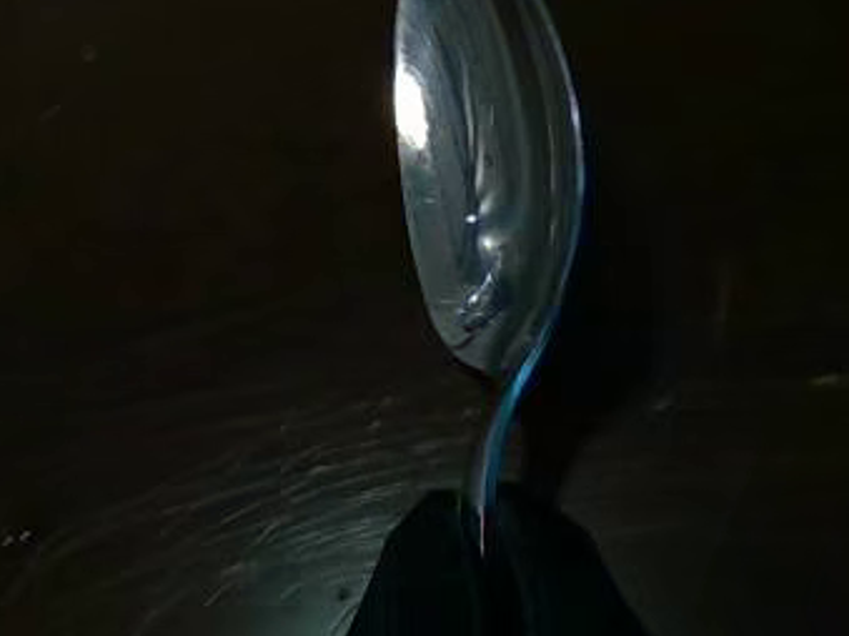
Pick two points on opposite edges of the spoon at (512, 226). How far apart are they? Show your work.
Actual size ≈ 2.0 cm
Endpoints: (412, 238), (582, 219)
Apparent size = √((582 − 412)² + (238 − 219)²) = 171 px
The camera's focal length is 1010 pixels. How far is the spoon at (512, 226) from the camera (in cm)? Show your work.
Depth = focal length × actual size ÷ apparent size = 1010 × 2.0 ÷ 171 = 11.8 cm
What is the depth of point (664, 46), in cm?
13.5
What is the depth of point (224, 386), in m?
0.14
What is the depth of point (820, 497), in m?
0.11
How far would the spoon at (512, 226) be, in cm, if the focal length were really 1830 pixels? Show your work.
Depth = focal length × actual size ÷ apparent size = 1830 × 2.0 ÷ 171 = 21.4 cm
